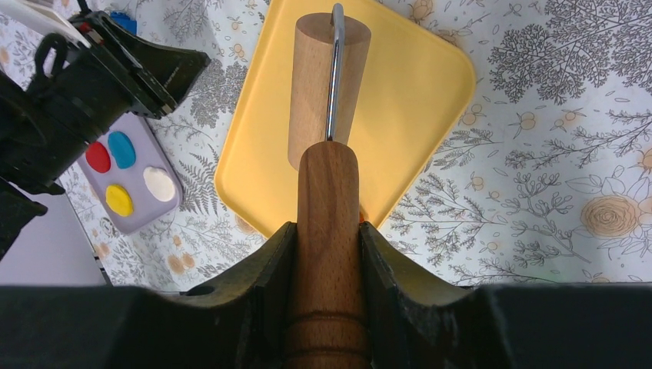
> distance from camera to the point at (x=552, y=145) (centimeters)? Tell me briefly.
28.1 centimetres.
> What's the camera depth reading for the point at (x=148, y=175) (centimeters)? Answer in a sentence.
I'd say 52.9 centimetres.
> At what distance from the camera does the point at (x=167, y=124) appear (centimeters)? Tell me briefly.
Somewhere near 48.4 centimetres.
